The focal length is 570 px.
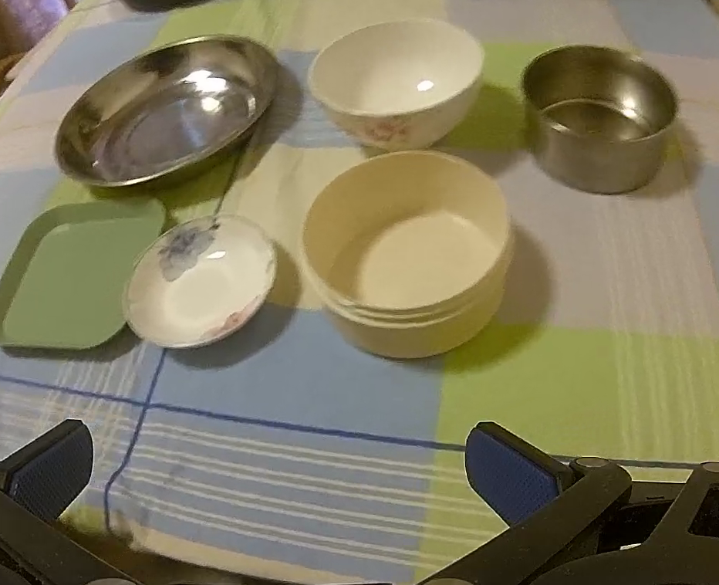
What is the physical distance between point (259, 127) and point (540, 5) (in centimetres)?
31.1

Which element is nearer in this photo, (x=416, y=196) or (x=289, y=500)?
(x=289, y=500)

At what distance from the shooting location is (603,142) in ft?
1.061

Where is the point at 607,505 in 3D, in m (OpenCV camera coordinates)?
(0.039, 0.032, 0.078)

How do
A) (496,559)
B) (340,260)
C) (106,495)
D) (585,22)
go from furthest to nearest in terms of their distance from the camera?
(585,22) → (340,260) → (106,495) → (496,559)

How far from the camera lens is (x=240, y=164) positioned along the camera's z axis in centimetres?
43.6

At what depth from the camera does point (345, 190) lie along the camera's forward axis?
33.8cm

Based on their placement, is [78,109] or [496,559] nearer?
[496,559]

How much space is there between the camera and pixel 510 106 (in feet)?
1.387

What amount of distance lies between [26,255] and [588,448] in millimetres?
428

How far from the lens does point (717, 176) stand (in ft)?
1.150

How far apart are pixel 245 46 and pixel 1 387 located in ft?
1.195

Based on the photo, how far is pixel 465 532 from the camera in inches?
9.97

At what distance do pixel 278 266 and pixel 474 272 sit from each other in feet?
0.407

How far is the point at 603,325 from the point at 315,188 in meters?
0.217

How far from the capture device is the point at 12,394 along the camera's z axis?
13.44 inches

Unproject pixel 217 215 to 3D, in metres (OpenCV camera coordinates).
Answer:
(-0.094, -0.052, 0.375)

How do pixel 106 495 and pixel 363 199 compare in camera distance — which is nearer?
pixel 106 495

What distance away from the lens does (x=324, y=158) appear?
16.59 inches

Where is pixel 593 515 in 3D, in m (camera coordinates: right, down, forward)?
(0.036, 0.032, 0.076)

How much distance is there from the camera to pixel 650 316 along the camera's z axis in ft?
0.988

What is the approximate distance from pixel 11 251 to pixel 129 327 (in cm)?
17.0

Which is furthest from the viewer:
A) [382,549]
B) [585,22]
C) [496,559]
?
[585,22]
